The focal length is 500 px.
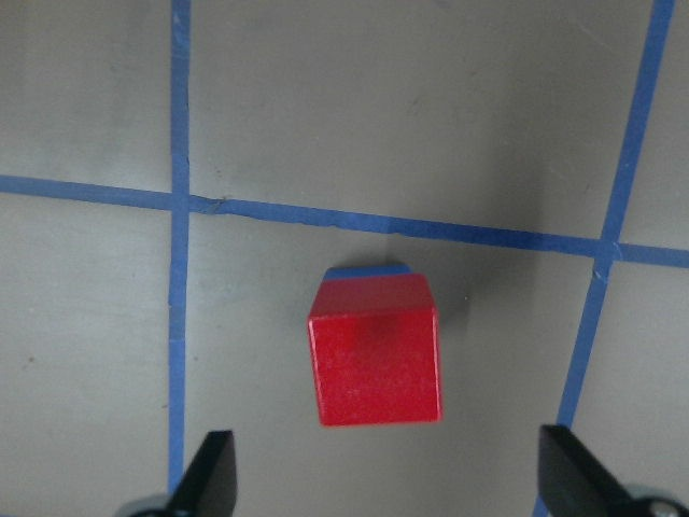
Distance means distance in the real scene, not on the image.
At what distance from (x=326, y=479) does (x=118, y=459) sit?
0.136m

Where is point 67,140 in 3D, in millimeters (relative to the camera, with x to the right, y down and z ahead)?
(-153, -65, 274)

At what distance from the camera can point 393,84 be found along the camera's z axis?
0.256 meters

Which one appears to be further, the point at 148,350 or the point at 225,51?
the point at 148,350

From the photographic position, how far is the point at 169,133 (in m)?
0.270

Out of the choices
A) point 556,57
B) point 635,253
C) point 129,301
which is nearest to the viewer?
point 556,57

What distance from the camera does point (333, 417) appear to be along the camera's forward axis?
0.198m

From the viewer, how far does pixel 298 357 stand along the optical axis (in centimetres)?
29.9

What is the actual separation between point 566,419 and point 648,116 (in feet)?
0.575

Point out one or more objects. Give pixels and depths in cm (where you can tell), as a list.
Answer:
- blue block (368, 273)
- red block (375, 363): 19.2 cm

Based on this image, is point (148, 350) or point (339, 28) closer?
point (339, 28)

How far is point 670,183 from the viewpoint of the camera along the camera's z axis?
260 millimetres

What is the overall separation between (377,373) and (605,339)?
0.163m

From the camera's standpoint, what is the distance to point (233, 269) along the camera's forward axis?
28.8 cm

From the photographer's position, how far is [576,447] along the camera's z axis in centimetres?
12.8

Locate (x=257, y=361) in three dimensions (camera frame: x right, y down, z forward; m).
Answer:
(-0.053, 0.062, 0.301)

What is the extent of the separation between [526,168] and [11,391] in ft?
1.115

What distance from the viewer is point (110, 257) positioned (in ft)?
0.952
